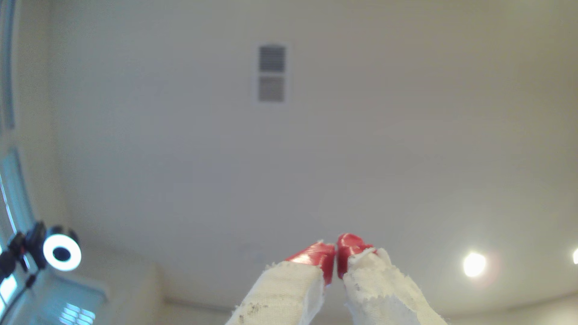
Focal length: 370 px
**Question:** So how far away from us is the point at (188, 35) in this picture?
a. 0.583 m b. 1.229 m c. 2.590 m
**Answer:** b. 1.229 m

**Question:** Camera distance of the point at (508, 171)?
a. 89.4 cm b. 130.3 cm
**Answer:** b. 130.3 cm

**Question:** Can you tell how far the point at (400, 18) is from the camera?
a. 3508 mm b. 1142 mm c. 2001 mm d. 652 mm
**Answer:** b. 1142 mm

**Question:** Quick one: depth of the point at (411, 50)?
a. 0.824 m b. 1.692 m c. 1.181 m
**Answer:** c. 1.181 m

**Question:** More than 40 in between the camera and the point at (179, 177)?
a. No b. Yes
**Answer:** b. Yes

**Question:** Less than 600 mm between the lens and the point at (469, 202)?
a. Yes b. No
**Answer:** b. No

